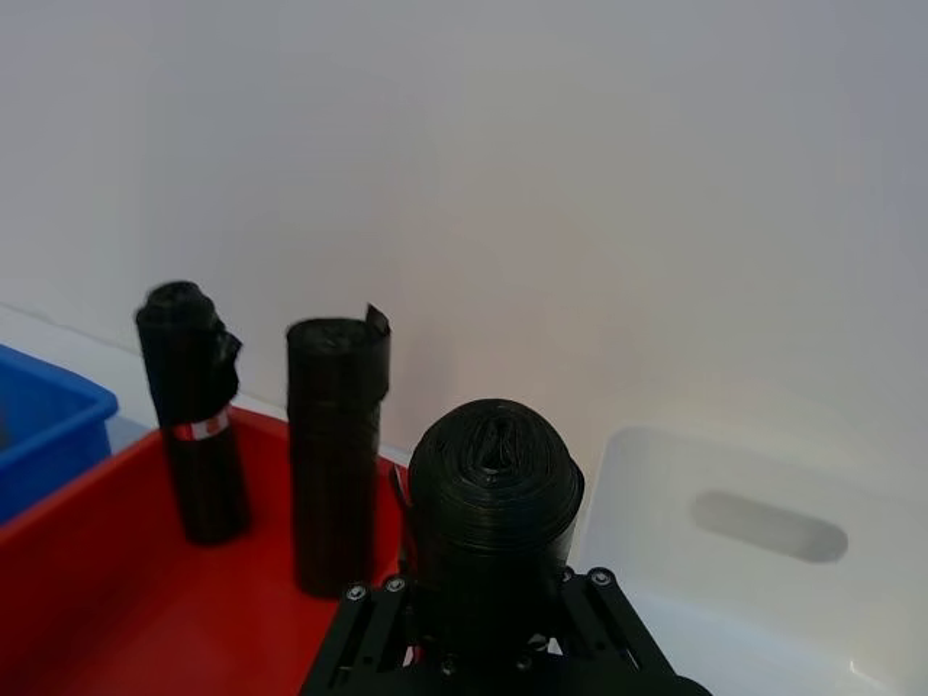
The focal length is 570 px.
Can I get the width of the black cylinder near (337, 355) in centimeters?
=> 4.1 centimetres
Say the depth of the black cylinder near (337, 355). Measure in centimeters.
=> 24.7 centimetres
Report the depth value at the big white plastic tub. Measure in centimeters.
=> 31.4 centimetres
